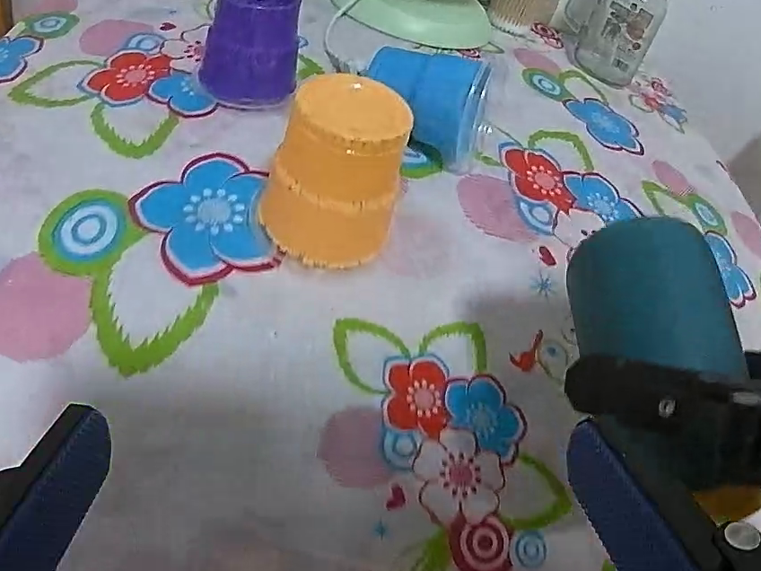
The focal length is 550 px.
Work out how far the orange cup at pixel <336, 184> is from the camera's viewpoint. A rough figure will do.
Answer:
24 centimeters
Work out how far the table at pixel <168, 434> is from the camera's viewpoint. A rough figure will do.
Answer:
20 centimeters
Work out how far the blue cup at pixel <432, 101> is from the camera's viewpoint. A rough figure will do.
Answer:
33 centimeters
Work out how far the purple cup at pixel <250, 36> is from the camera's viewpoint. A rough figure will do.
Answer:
32 centimeters
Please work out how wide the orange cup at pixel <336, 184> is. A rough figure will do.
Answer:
6 centimeters
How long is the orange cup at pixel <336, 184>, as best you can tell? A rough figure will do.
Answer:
9 centimeters
